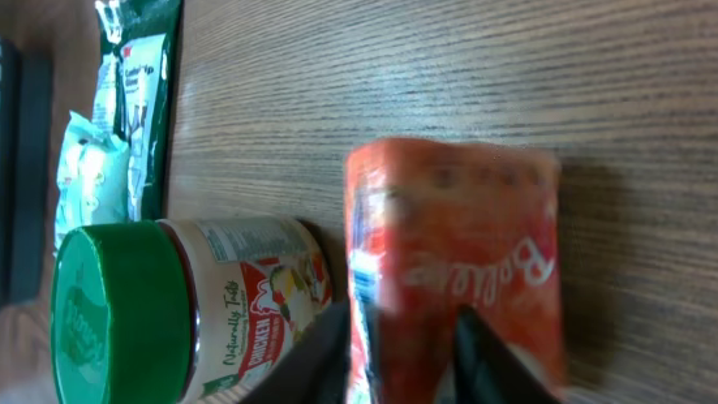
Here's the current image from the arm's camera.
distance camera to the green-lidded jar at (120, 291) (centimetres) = 12
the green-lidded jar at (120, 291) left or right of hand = left
